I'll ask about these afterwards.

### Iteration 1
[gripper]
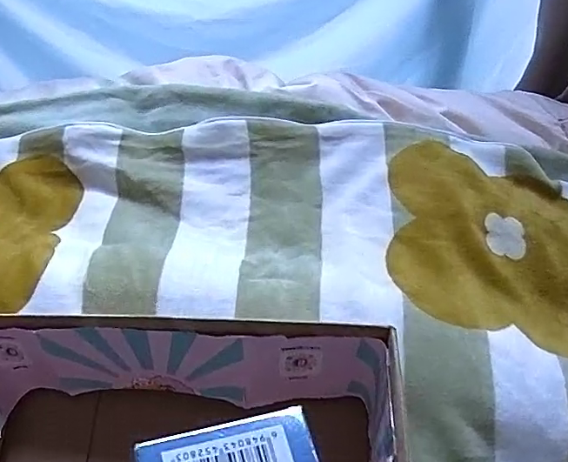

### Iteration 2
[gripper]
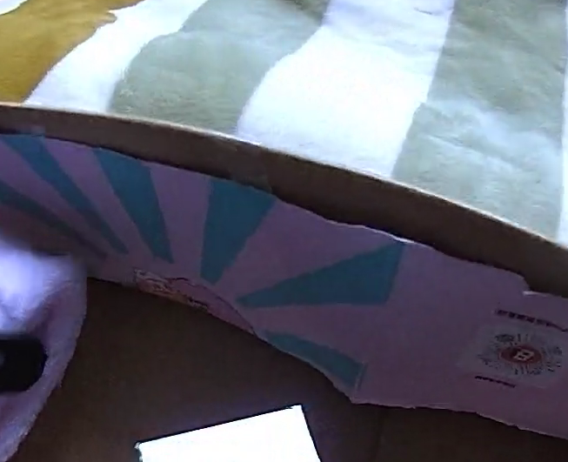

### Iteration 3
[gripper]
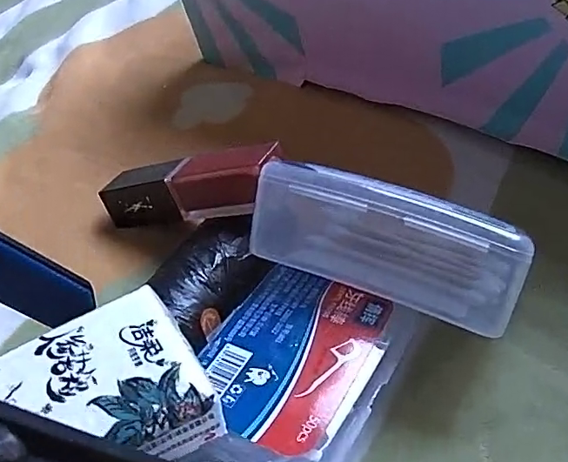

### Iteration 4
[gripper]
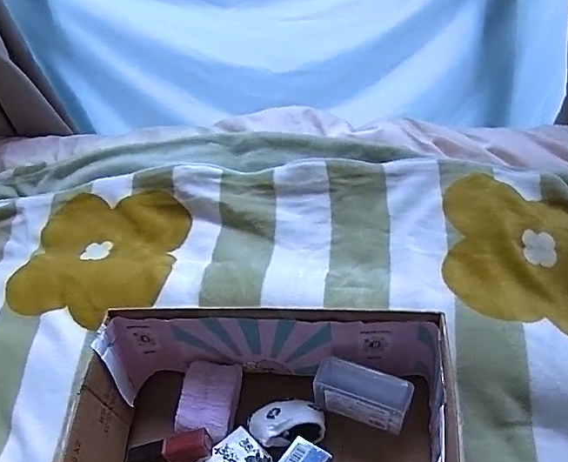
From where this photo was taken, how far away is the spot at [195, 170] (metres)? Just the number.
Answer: 0.744
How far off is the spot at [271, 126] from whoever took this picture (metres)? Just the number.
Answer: 0.804
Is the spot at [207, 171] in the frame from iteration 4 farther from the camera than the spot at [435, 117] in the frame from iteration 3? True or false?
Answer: True.
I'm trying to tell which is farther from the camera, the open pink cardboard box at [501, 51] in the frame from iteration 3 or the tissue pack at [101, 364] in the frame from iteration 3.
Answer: open pink cardboard box
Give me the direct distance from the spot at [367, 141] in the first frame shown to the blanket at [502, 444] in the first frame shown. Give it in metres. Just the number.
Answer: 0.356
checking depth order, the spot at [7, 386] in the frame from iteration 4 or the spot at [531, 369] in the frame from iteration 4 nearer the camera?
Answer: spot at [531, 369] in the frame from iteration 4
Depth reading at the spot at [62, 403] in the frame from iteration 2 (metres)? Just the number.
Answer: 0.189
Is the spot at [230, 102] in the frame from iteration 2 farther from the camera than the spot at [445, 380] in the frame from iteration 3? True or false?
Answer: True.
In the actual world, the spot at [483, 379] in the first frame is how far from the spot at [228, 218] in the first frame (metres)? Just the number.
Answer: 0.291
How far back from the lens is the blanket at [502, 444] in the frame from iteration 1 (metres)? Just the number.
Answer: 0.368
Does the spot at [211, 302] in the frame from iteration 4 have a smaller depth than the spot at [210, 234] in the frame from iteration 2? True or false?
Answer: False.
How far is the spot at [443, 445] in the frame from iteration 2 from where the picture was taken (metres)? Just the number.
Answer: 0.169
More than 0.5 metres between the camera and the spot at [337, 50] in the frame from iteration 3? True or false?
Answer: False.
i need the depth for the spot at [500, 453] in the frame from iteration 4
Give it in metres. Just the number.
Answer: 0.432
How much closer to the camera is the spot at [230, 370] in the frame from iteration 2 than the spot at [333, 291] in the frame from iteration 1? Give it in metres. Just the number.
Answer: 0.267
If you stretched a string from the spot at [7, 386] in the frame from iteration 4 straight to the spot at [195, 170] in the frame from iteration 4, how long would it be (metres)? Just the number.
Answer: 0.381
